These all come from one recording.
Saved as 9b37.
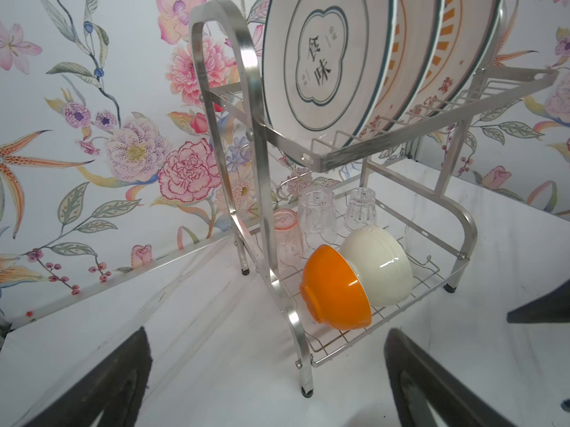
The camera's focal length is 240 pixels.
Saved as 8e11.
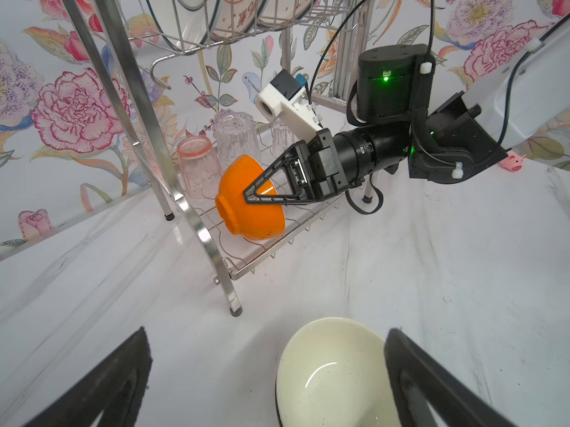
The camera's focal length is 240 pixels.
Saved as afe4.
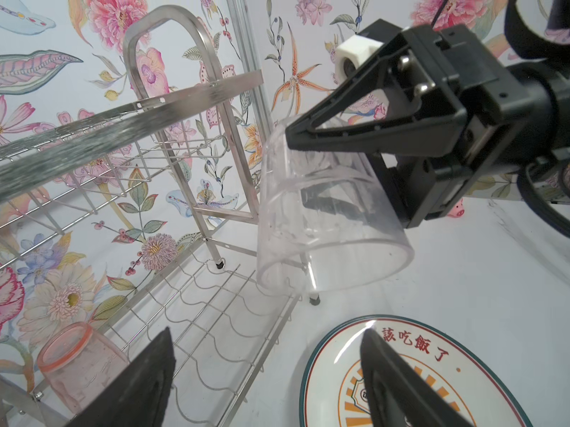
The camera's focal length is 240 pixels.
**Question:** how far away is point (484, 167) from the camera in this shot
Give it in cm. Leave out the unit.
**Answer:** 13.5

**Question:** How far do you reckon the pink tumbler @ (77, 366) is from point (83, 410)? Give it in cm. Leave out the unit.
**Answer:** 30.5

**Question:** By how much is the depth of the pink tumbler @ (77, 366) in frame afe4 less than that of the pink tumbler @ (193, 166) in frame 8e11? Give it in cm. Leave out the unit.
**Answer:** 9.9

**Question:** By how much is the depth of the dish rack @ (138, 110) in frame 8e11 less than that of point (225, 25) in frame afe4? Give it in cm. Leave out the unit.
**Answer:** 45.5

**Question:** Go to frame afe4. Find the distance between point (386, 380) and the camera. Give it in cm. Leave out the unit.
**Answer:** 7.9

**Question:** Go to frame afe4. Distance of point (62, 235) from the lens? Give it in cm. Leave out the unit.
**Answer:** 41.8

